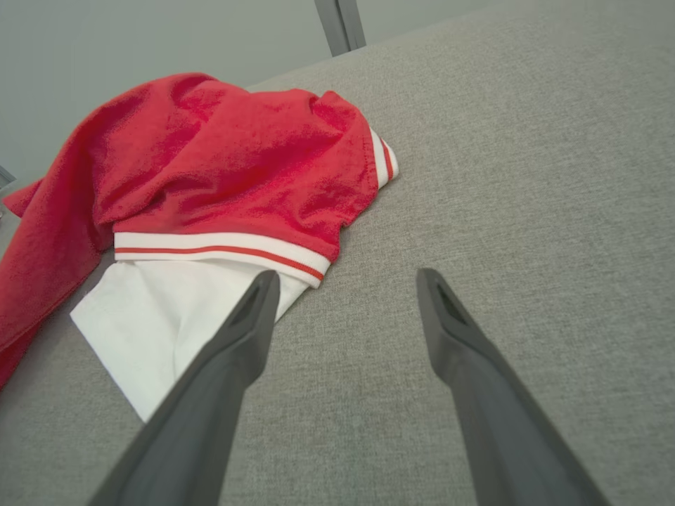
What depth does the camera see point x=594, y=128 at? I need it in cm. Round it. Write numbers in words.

nineteen centimetres

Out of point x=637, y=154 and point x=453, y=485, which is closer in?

point x=453, y=485

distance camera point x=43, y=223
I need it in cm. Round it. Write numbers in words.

twenty-two centimetres

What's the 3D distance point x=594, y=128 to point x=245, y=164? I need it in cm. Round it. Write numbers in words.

twenty centimetres

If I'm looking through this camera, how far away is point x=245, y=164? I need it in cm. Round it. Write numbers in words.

twenty-one centimetres

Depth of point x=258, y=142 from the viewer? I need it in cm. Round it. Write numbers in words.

twenty-one centimetres

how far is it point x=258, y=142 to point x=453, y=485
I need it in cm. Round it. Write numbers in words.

nineteen centimetres

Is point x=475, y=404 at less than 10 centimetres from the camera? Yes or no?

yes

